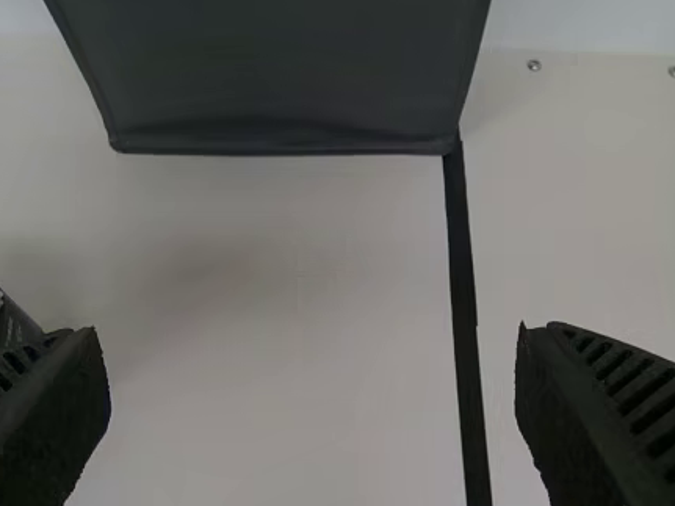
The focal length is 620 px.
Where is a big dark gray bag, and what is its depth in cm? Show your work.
Pixel: (231, 41)
Endpoints: (68, 41), (478, 41)
Size in the image = 478 - 68 = 410 px
Physical size ≈ 28.5 cm
Distance from the camera = focal length · physical size / size in the image = 620 · 28.5 / 410 = 43.1 cm
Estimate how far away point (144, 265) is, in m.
0.480
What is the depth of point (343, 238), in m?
0.499
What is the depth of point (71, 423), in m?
0.100
